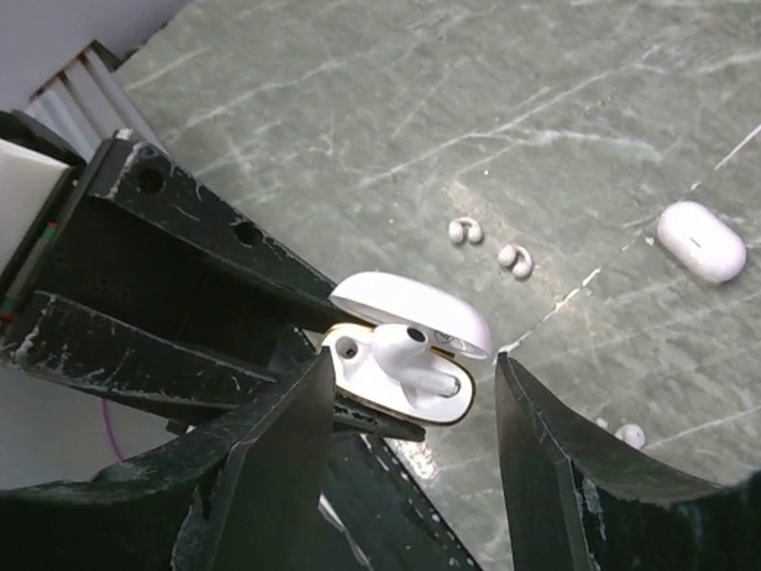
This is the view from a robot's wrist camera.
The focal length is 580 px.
aim check on the white earbud at (402,355), tolerance 4 cm
[1] No [2] Yes
2
How far are you from the charging case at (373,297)? Measure from the fingertips.
[1] 3.4 cm [2] 1.9 cm
1
fingertips to the white earbud at (402,355), forward component along the gripper's pointing direction only (centimetres)?
2.0 cm.
